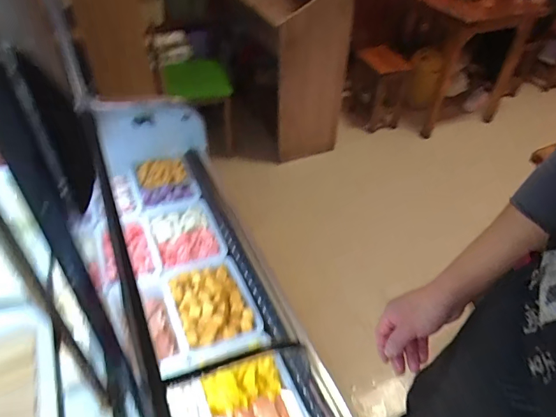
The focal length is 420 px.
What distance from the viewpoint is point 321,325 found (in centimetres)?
277.0

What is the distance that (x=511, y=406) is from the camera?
0.378 metres

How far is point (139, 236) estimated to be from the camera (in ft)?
3.815

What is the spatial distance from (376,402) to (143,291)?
92.0 cm

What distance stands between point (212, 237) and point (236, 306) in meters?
0.276

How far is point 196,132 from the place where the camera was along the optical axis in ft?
4.630

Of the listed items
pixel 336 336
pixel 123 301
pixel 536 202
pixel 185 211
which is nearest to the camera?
pixel 536 202

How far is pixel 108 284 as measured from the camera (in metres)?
0.988

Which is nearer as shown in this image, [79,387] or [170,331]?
[79,387]

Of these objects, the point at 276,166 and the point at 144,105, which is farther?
the point at 276,166

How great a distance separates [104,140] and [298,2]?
122.4 centimetres

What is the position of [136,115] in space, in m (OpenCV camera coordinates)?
(-0.430, -0.282, 1.265)

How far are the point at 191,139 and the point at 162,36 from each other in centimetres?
117.0

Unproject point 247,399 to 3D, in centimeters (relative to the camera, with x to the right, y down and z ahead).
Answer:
(-6.0, 38.0, 82.8)

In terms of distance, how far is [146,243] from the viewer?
1154 millimetres

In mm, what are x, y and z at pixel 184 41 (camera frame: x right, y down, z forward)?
(-552, -988, 2454)

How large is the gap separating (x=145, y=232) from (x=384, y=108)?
2009mm

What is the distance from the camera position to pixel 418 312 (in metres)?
0.552

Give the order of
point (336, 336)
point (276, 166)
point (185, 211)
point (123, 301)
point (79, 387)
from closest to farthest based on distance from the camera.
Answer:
point (79, 387) < point (123, 301) < point (185, 211) < point (276, 166) < point (336, 336)

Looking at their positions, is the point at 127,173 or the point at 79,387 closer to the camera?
the point at 79,387

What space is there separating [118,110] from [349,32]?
1.748m

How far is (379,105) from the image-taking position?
2.713 metres

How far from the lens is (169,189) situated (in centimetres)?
130.4
